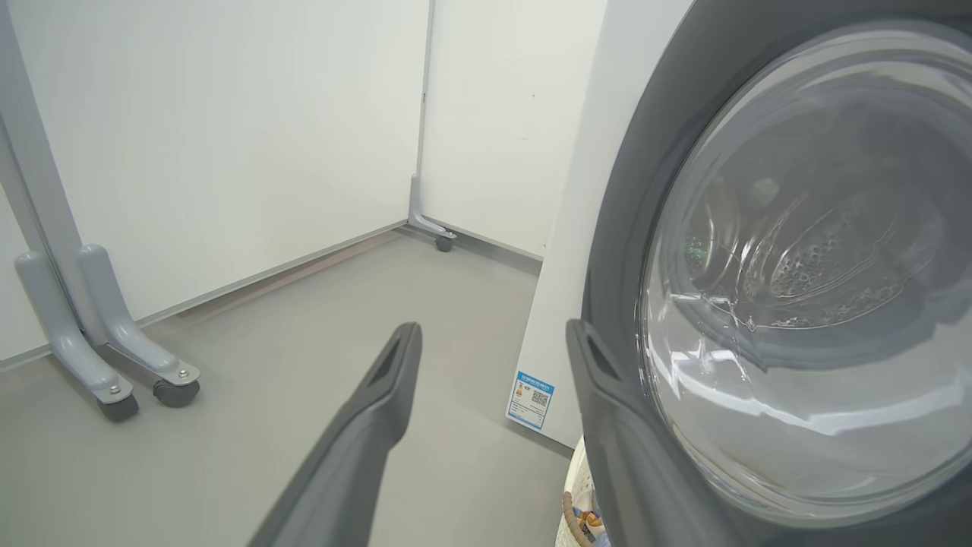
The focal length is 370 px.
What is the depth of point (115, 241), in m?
0.565
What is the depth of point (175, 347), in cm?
68.5
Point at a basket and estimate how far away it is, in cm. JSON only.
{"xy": [572, 485], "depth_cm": 42.6}
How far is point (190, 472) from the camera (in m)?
0.507
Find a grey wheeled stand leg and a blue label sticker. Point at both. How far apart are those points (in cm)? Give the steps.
Grey wheeled stand leg: at (177, 386), depth ≈ 56.3 cm
Blue label sticker: at (531, 390), depth ≈ 59.3 cm
Difference in the image plane ≈ 55.2 cm
Depth difference = 59.3 − 56.3 = 3.0 cm
Total distance = √(difference in the image plane² + depth difference²) = √(55.2² + 3.0²) = 55.3 cm
